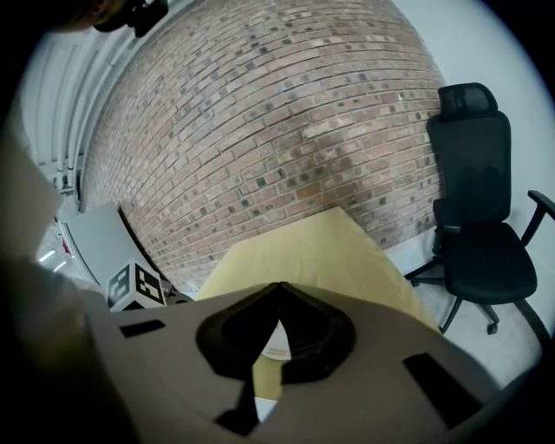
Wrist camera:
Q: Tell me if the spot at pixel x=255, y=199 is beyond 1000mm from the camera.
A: No
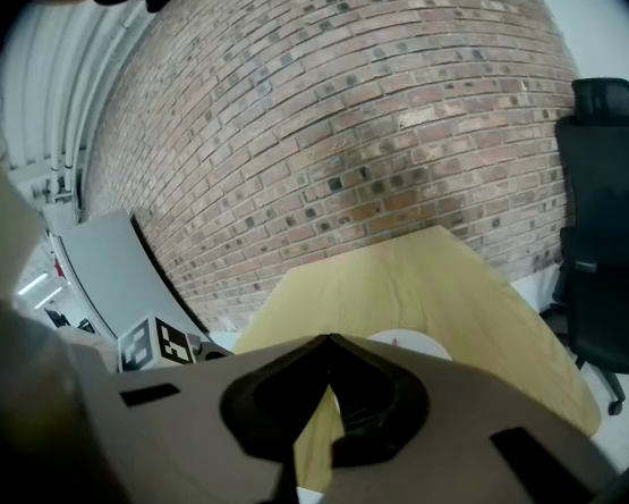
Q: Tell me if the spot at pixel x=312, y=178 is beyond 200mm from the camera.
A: Yes
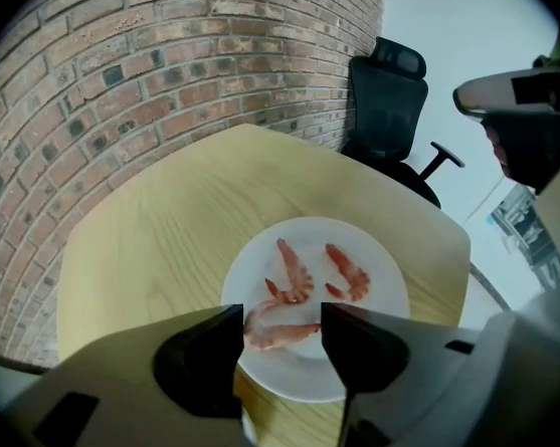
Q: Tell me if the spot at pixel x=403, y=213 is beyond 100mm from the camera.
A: Yes
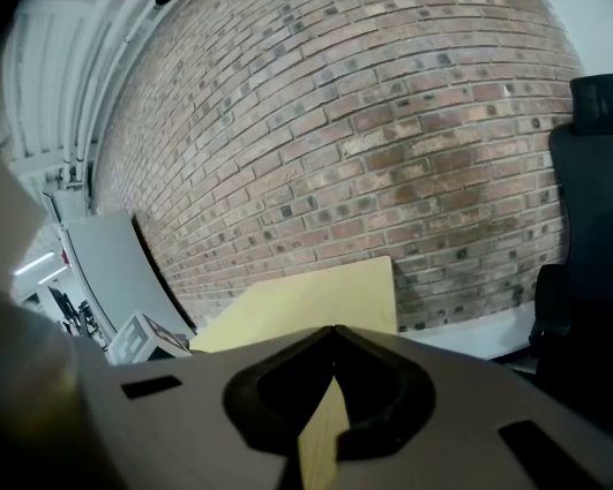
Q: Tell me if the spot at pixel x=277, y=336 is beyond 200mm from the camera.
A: Yes
